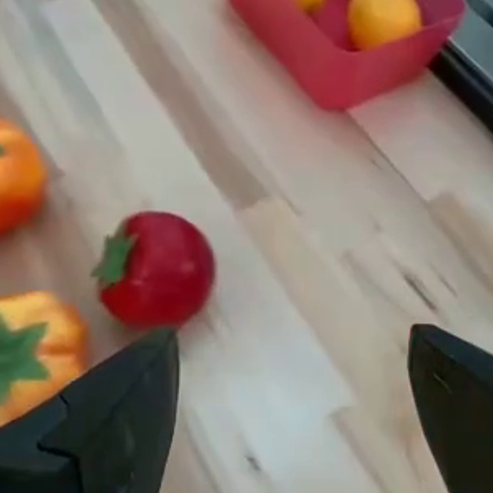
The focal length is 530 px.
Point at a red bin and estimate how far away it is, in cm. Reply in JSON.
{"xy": [342, 75], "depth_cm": 38.9}
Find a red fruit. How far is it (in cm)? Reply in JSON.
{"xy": [153, 272], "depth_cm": 28.1}
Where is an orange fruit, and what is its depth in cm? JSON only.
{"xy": [386, 20], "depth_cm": 41.2}
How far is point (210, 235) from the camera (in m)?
0.366
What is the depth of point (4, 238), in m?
0.352
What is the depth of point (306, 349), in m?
0.333
